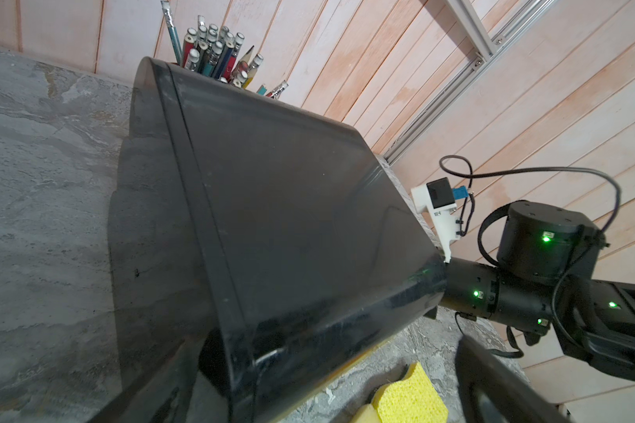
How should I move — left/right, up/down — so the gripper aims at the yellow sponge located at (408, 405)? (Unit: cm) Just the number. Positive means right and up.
+9.9, -25.5
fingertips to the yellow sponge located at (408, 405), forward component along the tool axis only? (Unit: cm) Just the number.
11.2
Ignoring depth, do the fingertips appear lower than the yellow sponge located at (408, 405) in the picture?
no
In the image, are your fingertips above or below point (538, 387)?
above
